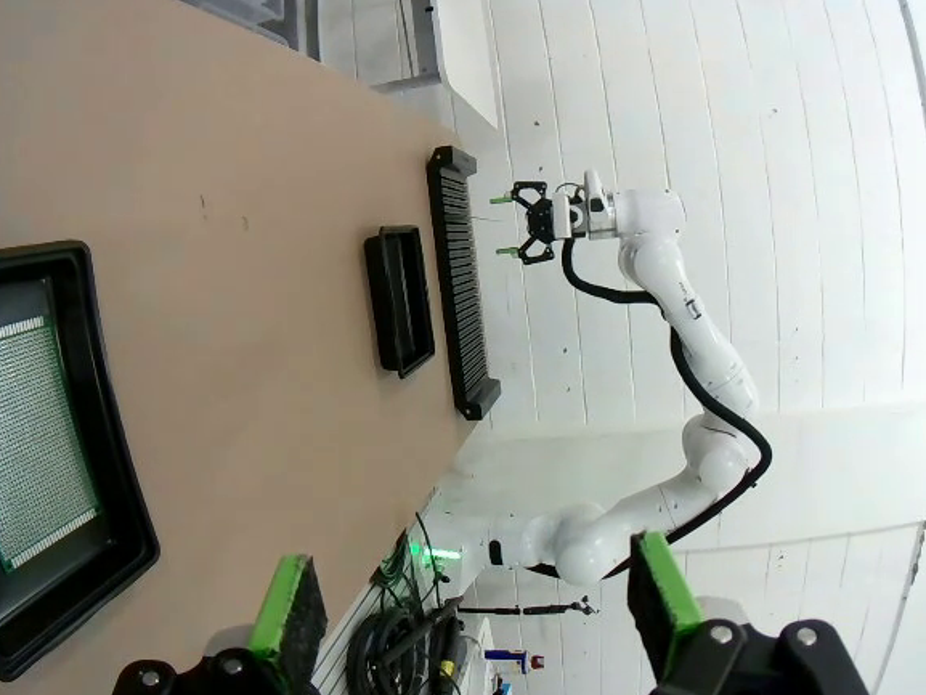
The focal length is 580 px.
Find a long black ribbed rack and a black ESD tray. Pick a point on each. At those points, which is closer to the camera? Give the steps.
Long black ribbed rack: at (451, 164), depth ≈ 94.2 cm
Black ESD tray: at (34, 602), depth ≈ 21.9 cm
Compare the depths: 21.9 < 94.2
Answer: black ESD tray
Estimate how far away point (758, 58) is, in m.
1.708
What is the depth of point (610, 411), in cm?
217.0
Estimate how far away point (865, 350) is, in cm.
184.5
